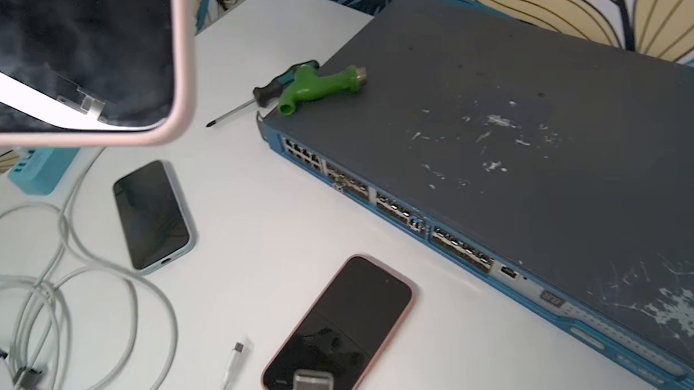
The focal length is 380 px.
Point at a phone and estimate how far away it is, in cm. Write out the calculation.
Position in the image: (344, 330)
Endpoints: (304, 317), (372, 364)
Size in pixels = √((372 − 304)² + (364 − 317)²) = 83 px
Real size ≈ 7.2 cm
Distance = focal length × real size ÷ size in pixels = 380 × 7.2 ÷ 83 = 33.0 cm
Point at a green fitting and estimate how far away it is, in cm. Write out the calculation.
Position in the image: (311, 86)
Endpoints: (281, 95), (361, 68)
Size in pixels = √((361 − 281)² + (95 − 68)²) = 84 px
Real size ≈ 9.5 cm
Distance = focal length × real size ÷ size in pixels = 380 × 9.5 ÷ 84 = 43.0 cm
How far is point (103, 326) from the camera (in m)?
0.40
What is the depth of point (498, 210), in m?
0.33
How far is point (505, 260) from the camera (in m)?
0.31
